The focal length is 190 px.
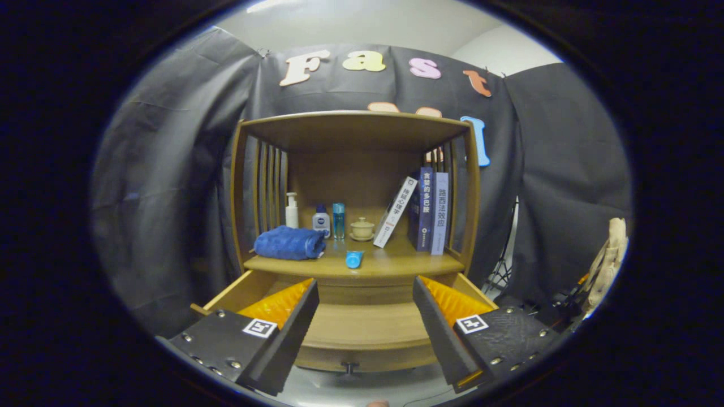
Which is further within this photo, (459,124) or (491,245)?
(491,245)

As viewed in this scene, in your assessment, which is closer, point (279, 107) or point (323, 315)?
point (323, 315)

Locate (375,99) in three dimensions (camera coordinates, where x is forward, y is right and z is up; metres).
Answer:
(0.713, 0.040, 0.595)

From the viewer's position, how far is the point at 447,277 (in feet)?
1.359

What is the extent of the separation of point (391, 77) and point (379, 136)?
61.9 cm

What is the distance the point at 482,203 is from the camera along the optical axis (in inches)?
30.83

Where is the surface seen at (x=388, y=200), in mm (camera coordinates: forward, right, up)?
(696, 80, 43)

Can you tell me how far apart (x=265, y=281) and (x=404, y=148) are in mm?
651

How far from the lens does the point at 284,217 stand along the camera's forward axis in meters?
0.612

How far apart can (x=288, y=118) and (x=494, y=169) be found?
94.0 centimetres

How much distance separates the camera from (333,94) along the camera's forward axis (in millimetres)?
696

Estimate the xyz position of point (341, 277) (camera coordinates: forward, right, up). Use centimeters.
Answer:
(36.4, -5.4, -16.1)

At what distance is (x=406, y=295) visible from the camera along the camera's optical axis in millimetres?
446

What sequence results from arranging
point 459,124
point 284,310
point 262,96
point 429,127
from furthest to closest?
point 262,96
point 429,127
point 459,124
point 284,310

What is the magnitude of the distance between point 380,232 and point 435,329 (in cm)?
46.1

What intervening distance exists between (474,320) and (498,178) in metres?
0.975

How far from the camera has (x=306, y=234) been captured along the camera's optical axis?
461mm

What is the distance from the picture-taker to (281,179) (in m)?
0.614

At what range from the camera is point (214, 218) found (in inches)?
24.48

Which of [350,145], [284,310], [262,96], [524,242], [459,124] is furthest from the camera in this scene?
[524,242]

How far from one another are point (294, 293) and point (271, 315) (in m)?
0.033

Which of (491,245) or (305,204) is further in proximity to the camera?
(491,245)

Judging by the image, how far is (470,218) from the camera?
0.370 m
